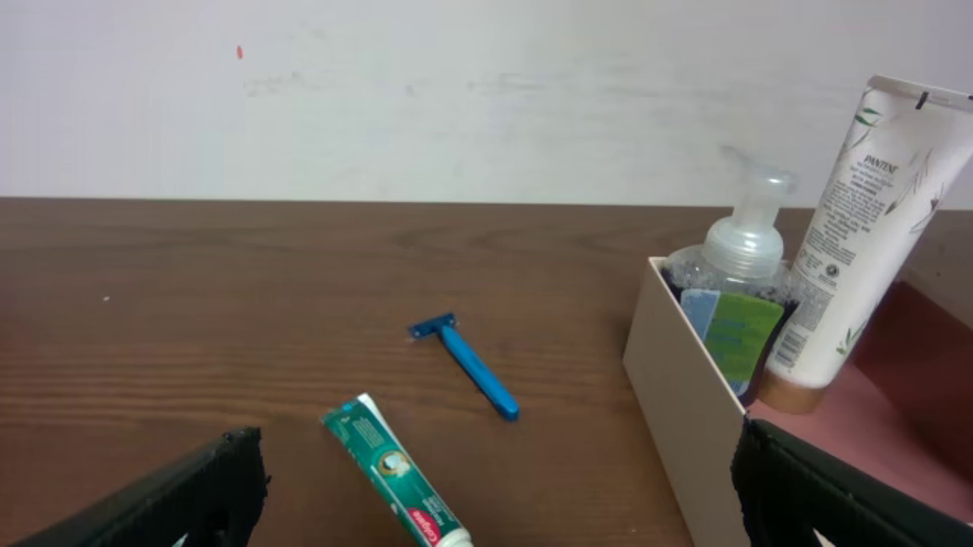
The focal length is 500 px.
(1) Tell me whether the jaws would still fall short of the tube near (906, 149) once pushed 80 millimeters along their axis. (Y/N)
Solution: Y.
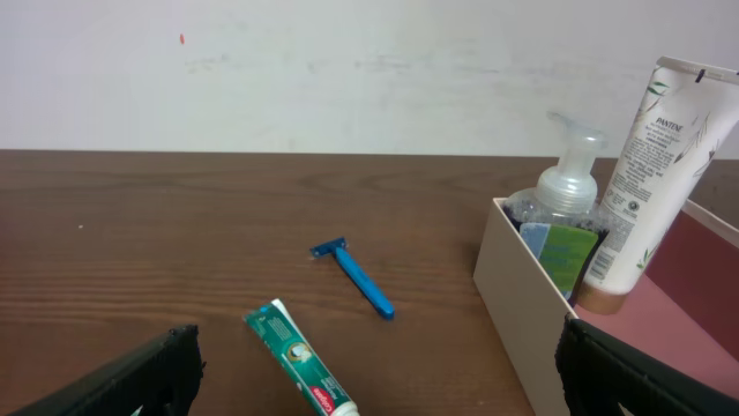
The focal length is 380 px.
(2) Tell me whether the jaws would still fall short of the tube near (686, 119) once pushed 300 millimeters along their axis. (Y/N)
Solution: N.
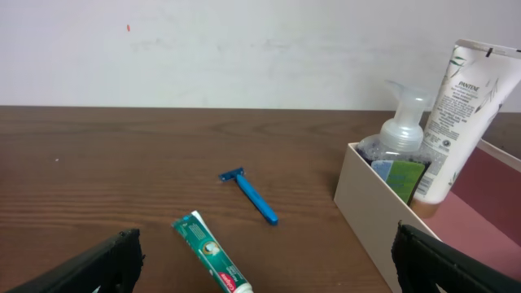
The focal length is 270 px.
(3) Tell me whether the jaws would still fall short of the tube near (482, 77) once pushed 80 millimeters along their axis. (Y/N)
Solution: Y.
